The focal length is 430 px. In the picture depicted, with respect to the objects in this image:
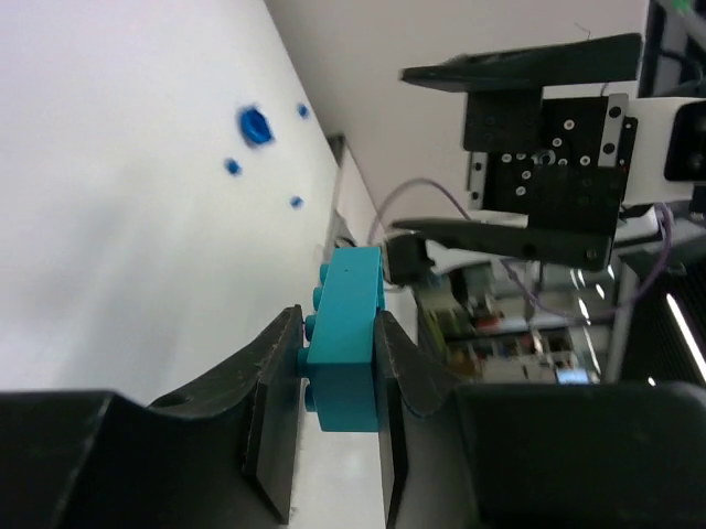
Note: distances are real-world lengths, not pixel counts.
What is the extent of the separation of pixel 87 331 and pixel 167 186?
14.8 centimetres

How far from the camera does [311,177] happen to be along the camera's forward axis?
2.332 ft

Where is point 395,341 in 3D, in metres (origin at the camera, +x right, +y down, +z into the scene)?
(0.010, 0.019, 0.109)

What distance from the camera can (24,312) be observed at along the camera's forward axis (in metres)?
0.246

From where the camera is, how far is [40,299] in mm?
256

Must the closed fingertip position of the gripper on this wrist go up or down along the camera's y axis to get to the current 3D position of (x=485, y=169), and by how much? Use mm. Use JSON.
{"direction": "up", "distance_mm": 84}

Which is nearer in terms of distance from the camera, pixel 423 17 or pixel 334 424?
pixel 334 424

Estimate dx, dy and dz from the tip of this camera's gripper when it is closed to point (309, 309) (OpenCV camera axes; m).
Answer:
(-0.061, 0.045, 0.469)

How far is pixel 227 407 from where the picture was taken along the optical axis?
2.50 inches

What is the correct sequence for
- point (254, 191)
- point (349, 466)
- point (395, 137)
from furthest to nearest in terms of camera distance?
point (395, 137), point (349, 466), point (254, 191)

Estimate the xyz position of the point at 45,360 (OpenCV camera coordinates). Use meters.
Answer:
(-0.184, 0.057, 0.253)

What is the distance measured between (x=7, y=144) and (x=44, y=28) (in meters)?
0.096

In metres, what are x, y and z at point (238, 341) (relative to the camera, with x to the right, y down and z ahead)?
(-0.121, 0.078, 0.442)

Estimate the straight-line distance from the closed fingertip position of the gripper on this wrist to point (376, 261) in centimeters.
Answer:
2.8

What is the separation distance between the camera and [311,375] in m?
0.119

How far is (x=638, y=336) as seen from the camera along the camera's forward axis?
3.642 metres

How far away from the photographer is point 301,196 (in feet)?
2.157

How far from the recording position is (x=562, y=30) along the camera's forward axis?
70.9 centimetres

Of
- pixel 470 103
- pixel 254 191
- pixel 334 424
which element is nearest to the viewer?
pixel 334 424

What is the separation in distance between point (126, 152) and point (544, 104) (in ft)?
1.012

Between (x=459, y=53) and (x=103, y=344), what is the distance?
71.6 centimetres

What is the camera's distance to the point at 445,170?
3.098ft

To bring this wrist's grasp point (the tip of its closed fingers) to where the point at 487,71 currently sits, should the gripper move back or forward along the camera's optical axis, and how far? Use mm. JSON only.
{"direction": "forward", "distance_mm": 80}

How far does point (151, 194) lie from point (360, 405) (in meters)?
0.306

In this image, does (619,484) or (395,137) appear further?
(395,137)

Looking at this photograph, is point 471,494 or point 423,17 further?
point 423,17

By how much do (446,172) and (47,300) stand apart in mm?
820
